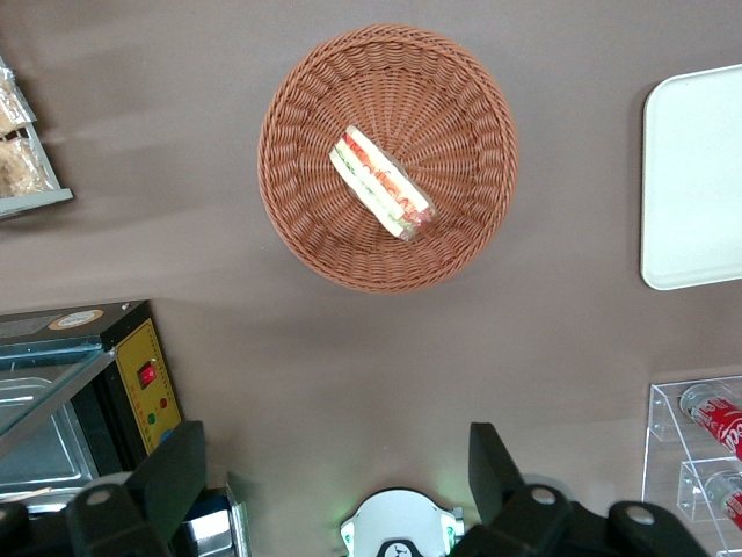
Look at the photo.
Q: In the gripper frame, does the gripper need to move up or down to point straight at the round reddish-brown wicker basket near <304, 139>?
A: Go up.
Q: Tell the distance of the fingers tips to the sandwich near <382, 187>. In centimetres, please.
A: Estimated at 34.4 cm.
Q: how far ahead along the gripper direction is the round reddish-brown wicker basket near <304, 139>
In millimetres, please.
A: 405 mm.
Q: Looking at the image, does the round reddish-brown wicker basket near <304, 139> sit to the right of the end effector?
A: no
